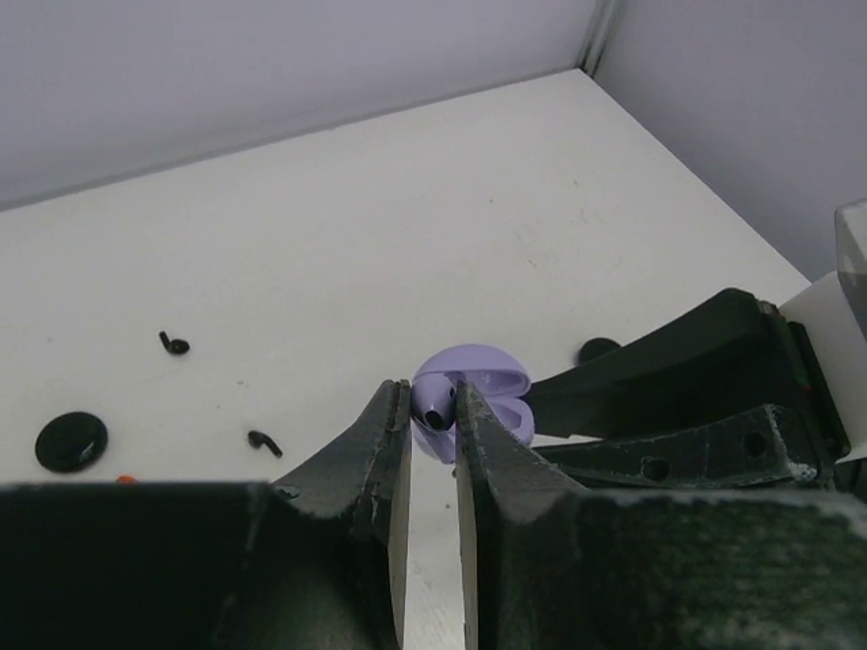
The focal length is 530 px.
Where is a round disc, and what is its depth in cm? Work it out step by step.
Position in the image: (72, 442)
Opposite edges: (71, 412), (71, 471)
Span in pixels = 471 − 412 = 59 px
Actual span ≈ 4.7 cm
Distance from the camera = focal length × actual span ÷ span in pixels = 530 × 4.7 ÷ 59 = 42.2 cm
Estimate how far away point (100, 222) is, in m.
0.540
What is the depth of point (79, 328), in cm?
47.5
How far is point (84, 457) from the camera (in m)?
0.402
